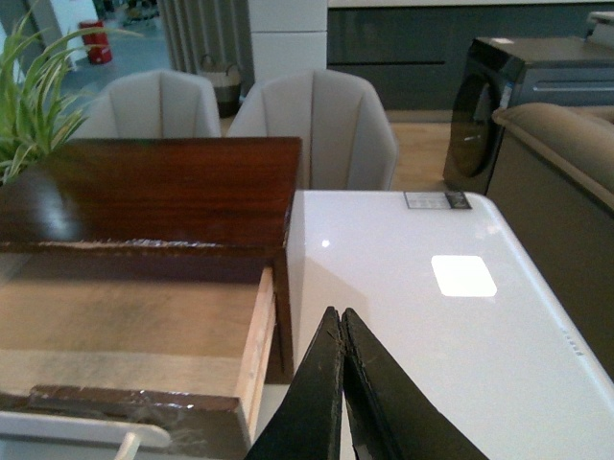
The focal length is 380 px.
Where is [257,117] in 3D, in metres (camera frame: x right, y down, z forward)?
(-0.138, -0.325, 1.057)

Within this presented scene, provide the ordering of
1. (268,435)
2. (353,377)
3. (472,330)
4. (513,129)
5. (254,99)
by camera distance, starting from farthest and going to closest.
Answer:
(513,129) → (254,99) → (472,330) → (353,377) → (268,435)

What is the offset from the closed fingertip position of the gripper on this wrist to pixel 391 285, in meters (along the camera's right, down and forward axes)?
(0.132, 0.061, 0.533)

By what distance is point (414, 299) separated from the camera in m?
0.61

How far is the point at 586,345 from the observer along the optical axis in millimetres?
531

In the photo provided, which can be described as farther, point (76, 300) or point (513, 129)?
point (513, 129)

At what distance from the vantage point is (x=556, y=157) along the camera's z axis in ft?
4.16

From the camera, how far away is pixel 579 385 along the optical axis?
48.0 centimetres

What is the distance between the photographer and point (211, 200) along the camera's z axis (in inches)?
16.12

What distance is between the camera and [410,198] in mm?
856

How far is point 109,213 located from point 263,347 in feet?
0.71

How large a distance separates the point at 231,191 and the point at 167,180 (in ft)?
0.28

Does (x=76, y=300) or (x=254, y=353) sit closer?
(x=254, y=353)

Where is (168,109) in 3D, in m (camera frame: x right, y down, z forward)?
(-0.424, -0.381, 1.160)

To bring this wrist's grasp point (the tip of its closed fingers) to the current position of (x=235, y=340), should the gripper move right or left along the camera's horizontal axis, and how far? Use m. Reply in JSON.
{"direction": "left", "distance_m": 0.076}

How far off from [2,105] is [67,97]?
116 millimetres

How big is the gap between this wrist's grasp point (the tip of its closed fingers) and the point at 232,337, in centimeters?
28.5

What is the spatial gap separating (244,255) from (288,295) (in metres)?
0.06

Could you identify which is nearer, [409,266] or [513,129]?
[409,266]

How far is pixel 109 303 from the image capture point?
0.41 meters

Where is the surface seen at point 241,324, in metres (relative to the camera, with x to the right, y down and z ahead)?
(-0.065, 0.088, 0.375)

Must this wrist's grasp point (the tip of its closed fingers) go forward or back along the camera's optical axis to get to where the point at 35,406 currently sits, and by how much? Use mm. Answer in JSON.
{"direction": "forward", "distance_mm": 159}

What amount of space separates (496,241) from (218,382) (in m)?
0.61

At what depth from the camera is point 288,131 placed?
110.4cm

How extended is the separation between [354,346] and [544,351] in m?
0.56

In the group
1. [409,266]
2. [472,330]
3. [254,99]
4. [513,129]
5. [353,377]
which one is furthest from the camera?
[513,129]

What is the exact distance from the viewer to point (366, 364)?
0.251ft
